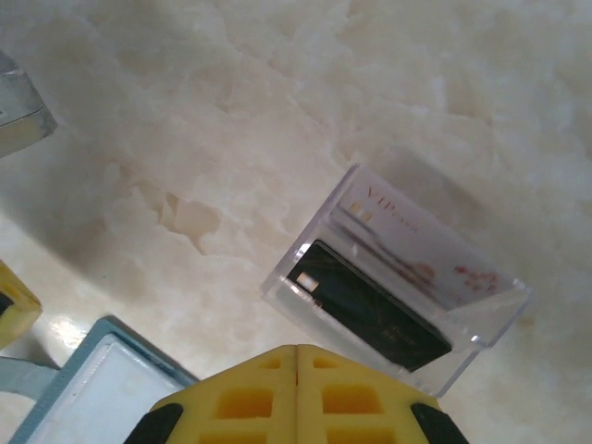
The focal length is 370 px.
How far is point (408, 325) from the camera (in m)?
0.18
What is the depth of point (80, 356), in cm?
21.7
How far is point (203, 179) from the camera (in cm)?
23.5
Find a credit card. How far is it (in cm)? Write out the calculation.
Location: (373, 314)
Endpoints: (301, 258), (433, 360)
Size in the image = sqrt((433 - 301)^2 + (360 - 258)^2) = 167 px
True size: about 8.5 cm
Depth = focal length * true size / size in the image = 370 * 8.5 / 167 = 18.8 cm
